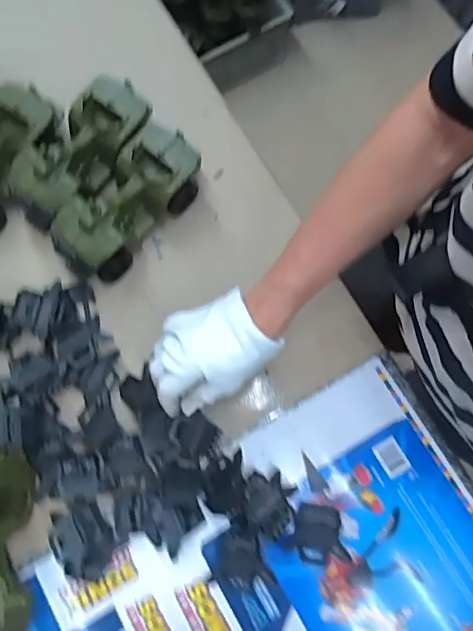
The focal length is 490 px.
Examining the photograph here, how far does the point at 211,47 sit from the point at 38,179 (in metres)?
0.920

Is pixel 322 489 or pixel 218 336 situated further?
pixel 322 489

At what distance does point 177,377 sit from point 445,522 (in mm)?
323

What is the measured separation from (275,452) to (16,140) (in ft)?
1.465

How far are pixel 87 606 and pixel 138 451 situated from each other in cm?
15.8

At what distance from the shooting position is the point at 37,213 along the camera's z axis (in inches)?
21.19

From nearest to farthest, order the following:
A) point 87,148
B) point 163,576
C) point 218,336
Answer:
point 218,336
point 163,576
point 87,148

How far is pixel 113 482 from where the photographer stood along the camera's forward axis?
51.4 cm

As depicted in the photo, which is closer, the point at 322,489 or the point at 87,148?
the point at 322,489

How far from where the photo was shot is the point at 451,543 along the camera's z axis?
50.4 centimetres

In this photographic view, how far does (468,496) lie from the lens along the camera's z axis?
1.669ft

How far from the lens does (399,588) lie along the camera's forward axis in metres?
0.490

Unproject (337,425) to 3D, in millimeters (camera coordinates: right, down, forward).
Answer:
(111, 121, 536)

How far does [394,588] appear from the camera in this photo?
1.608 feet

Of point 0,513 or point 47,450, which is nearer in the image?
point 0,513

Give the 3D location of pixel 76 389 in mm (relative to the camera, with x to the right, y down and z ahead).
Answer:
(-176, 81, 535)

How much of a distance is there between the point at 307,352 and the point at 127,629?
33.3cm

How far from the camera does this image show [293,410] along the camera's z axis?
53.7cm

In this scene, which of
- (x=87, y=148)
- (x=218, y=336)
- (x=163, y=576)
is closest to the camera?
(x=218, y=336)

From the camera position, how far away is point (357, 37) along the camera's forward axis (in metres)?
1.434

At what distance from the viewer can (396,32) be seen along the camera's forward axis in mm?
1433

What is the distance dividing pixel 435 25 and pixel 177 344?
144.2 cm

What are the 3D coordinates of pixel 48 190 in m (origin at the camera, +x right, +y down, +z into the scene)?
(-0.200, -0.133, 0.516)
